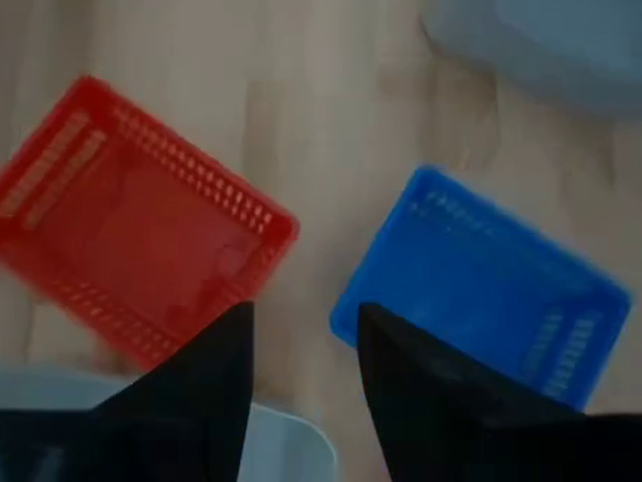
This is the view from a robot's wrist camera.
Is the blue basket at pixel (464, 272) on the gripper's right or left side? Right
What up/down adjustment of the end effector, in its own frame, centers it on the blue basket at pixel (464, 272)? Down by 68 millimeters
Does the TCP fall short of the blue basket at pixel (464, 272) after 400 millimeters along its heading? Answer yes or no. No
